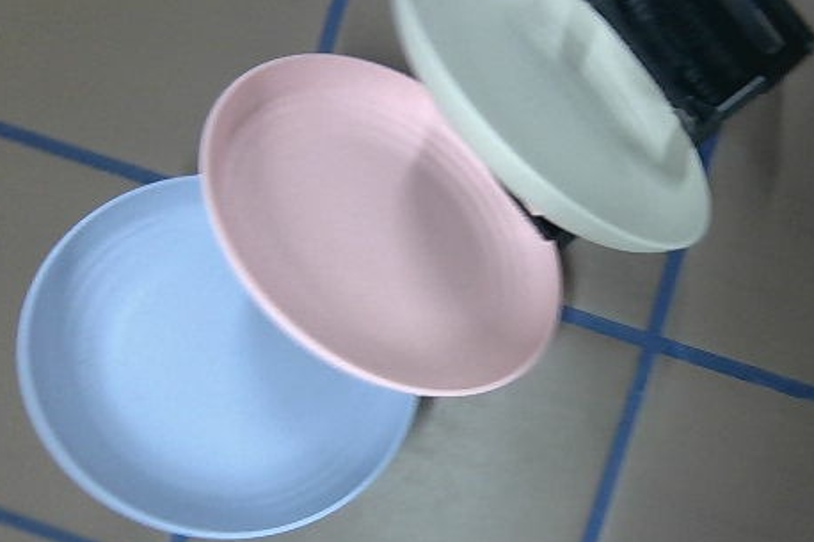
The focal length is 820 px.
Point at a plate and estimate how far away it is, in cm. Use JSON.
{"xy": [182, 409], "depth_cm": 46.6}
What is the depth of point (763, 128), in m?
0.50
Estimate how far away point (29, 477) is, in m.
0.52
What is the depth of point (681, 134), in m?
0.47
